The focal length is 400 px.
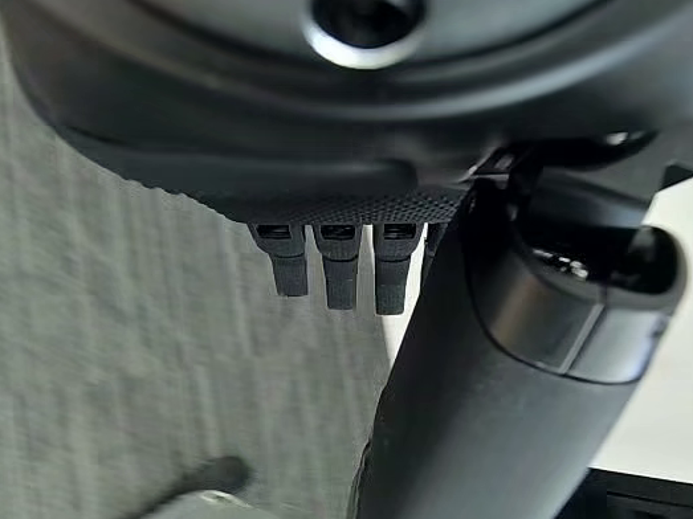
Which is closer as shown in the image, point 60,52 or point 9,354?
point 60,52

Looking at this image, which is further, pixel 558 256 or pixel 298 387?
pixel 298 387

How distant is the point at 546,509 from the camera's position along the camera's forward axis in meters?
0.075

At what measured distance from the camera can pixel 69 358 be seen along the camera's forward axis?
534 millimetres

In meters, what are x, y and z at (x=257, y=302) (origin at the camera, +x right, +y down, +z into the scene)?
(-0.144, 0.072, 0.659)

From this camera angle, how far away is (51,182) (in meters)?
0.567

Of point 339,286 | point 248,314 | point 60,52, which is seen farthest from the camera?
point 248,314

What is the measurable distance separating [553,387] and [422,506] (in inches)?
1.69

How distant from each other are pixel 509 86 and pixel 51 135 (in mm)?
689

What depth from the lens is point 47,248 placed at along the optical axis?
55.0cm

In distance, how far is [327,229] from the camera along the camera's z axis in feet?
0.426

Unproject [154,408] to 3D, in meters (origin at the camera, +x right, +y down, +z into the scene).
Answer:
(-0.266, 0.208, 0.560)

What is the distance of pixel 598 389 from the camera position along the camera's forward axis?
6.0 centimetres

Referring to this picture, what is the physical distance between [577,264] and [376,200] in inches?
1.56

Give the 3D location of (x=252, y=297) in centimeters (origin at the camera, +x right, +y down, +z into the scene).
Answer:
(-15.2, 6.3, 65.6)

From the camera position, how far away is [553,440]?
66 mm

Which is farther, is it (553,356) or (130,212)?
(130,212)

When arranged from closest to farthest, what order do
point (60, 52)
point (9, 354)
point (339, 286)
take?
point (60, 52) < point (339, 286) < point (9, 354)

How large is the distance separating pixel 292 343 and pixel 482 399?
2.049 ft

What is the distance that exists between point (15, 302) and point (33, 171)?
17.3cm

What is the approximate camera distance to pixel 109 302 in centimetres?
56.6

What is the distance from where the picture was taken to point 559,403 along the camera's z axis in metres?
0.062

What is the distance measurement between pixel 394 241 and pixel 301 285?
54mm
